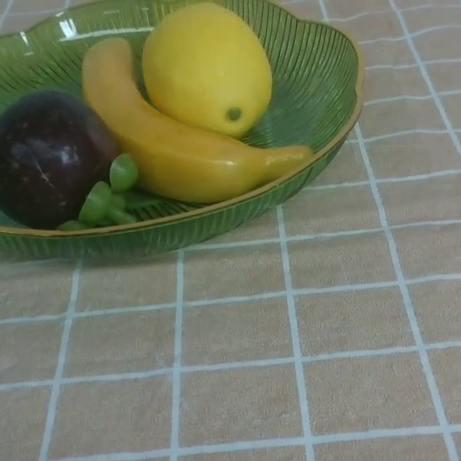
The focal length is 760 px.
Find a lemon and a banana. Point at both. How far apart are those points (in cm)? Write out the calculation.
Lemon: pixel (206, 70), depth ≈ 36.7 cm
Banana: pixel (199, 166), depth ≈ 35.9 cm
Offset across the image ≈ 4.8 cm
Depth offset = 36.7 − 35.9 = 0.8 cm
Total distance = √(offset across the image² + depth offset²) = √(4.8² + 0.8²) = 4.9 cm
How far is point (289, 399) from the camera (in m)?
0.28
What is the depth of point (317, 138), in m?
0.38
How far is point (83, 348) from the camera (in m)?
0.32
